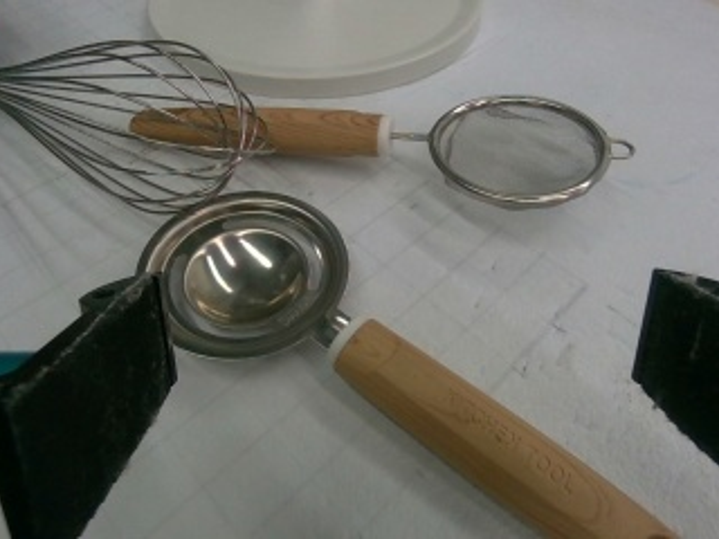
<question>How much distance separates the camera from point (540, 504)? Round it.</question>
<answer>Roughly 12 cm from the viewpoint.</answer>
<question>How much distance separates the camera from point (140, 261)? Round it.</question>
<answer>Roughly 17 cm from the viewpoint.</answer>
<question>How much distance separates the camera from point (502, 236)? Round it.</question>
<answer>Roughly 19 cm from the viewpoint.</answer>
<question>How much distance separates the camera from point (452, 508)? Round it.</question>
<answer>Roughly 13 cm from the viewpoint.</answer>
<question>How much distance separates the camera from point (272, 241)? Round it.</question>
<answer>Roughly 18 cm from the viewpoint.</answer>
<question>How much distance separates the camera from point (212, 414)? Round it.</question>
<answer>Roughly 15 cm from the viewpoint.</answer>
